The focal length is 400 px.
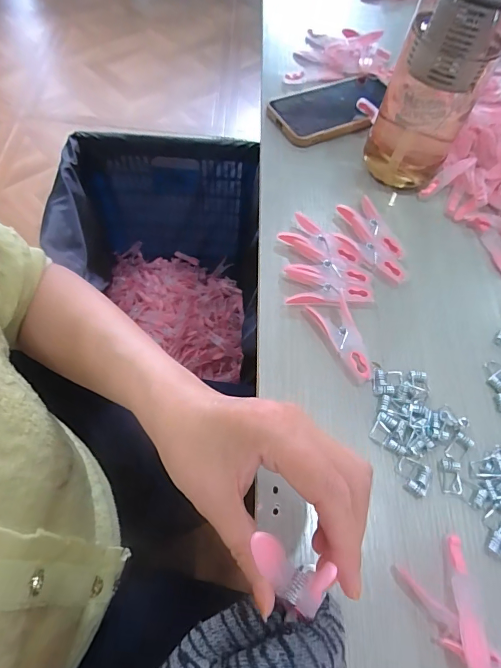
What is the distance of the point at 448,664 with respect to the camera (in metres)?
0.22

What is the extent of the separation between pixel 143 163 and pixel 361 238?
0.83 meters

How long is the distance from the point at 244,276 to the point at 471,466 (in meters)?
1.03

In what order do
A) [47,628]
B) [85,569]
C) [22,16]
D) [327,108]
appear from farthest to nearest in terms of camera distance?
[22,16], [327,108], [85,569], [47,628]

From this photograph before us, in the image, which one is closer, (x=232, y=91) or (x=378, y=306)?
(x=378, y=306)

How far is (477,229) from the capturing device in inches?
16.03

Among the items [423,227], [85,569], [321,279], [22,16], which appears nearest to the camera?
[85,569]

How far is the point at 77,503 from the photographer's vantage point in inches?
11.85

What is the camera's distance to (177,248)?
1252 mm

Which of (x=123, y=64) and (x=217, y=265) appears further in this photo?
(x=123, y=64)

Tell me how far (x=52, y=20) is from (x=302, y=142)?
7.136ft

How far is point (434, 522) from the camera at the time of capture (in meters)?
0.27

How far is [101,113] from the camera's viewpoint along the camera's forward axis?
66.34 inches

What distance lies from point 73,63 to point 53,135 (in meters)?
0.46

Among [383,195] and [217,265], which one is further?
[217,265]

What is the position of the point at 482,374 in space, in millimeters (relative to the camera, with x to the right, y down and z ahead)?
(193, 35, 329)

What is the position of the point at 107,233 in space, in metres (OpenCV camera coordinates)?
(-0.413, -0.285, 1.184)

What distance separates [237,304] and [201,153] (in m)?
0.39

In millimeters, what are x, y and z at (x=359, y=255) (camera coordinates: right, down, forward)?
(100, -70, 372)

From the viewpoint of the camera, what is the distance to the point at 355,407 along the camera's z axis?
1.013 feet

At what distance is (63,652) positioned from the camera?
0.862 feet

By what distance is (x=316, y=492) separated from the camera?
6.53 inches

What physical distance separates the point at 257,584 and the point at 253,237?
3.540 ft
